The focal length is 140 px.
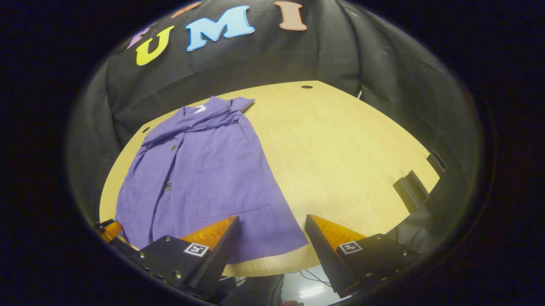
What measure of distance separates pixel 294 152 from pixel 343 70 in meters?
0.67

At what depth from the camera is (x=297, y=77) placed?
0.60 meters

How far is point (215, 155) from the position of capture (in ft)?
0.80

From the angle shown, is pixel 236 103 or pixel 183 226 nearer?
pixel 183 226

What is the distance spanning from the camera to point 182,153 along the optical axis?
0.831ft

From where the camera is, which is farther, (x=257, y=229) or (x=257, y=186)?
(x=257, y=186)

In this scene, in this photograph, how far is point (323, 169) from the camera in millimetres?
205

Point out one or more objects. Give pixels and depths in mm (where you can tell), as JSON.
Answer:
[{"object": "floor", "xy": [306, 284]}, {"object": "garment", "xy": [204, 170], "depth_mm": 217}]

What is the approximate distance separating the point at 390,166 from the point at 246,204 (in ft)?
0.85

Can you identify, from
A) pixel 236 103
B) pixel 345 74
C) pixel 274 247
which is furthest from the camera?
pixel 345 74

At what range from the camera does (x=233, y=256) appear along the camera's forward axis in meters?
0.11

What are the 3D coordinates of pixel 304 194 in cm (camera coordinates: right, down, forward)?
(4.2, 6.0, 17.8)

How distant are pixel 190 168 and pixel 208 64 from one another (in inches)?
23.70

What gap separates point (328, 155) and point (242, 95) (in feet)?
1.53

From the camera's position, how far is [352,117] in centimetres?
30.4

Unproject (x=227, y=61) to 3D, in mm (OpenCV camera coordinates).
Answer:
(-219, -510, 472)

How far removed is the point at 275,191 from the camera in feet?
0.59

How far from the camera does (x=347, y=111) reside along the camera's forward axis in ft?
1.09
